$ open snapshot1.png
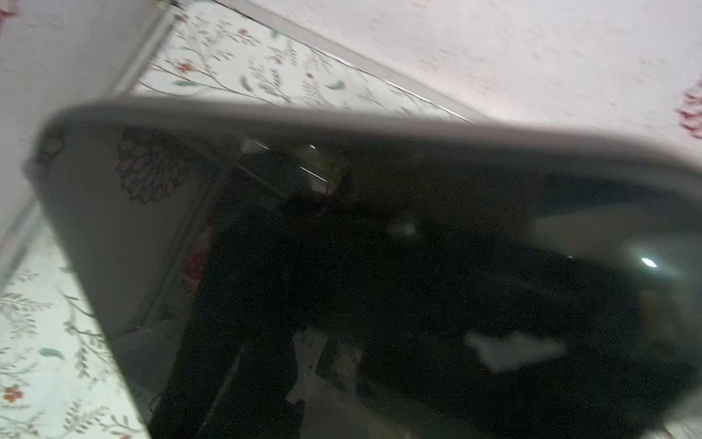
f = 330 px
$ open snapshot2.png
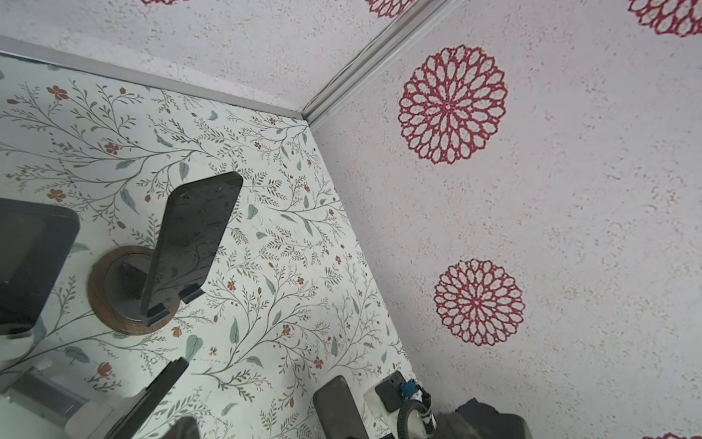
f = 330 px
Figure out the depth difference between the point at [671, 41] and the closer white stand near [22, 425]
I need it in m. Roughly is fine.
0.32 m
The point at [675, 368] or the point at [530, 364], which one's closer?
the point at [675, 368]
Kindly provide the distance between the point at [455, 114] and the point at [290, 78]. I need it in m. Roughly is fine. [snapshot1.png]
0.24 m
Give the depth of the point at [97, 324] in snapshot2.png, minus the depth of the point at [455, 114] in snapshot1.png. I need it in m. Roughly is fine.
-0.21 m
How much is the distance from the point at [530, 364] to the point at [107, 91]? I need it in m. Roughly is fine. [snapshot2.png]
0.82 m
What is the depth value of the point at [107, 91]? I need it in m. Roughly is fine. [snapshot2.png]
0.42 m
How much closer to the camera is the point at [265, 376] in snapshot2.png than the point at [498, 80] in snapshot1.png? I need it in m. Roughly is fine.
0.07 m
